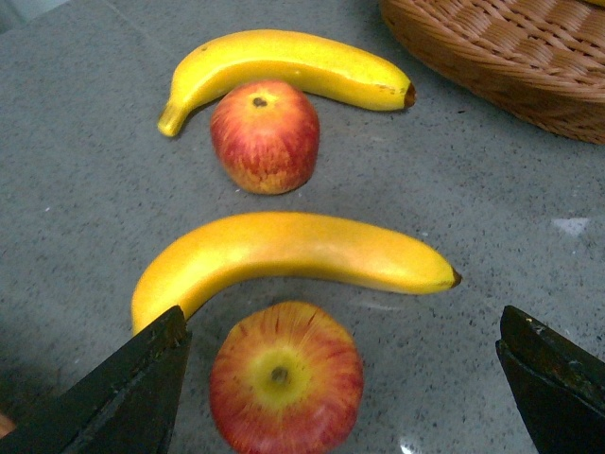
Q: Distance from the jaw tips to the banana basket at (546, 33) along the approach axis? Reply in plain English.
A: The axial distance from the jaws to the banana basket at (546, 33) is 28.7 cm.
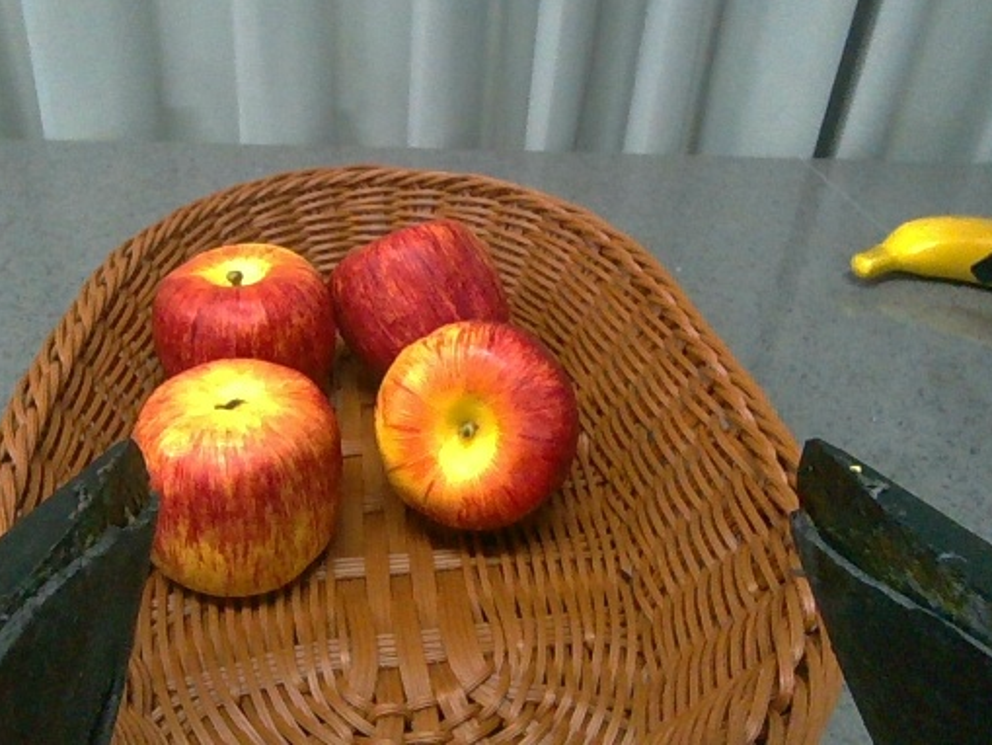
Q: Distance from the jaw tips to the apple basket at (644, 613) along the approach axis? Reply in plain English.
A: The axial distance from the jaws to the apple basket at (644, 613) is 8.2 cm.
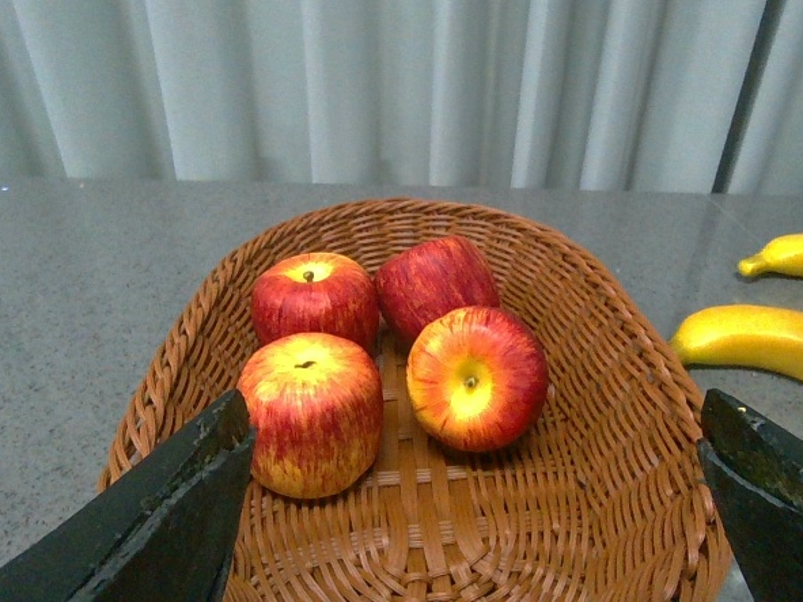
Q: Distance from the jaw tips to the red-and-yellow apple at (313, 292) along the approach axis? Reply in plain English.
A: The axial distance from the jaws to the red-and-yellow apple at (313, 292) is 16.7 cm.
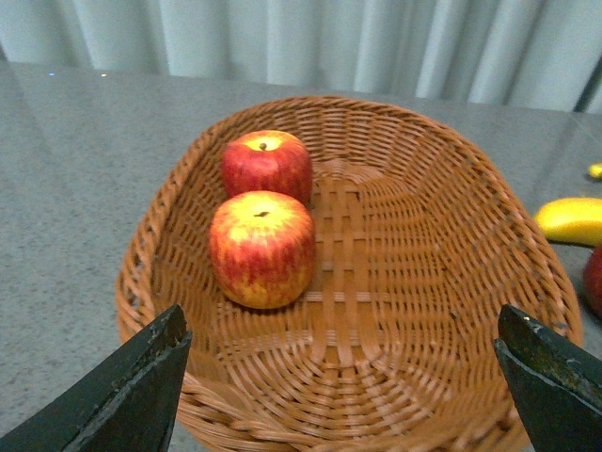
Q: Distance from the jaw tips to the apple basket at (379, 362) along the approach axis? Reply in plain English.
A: The axial distance from the jaws to the apple basket at (379, 362) is 7.4 cm.
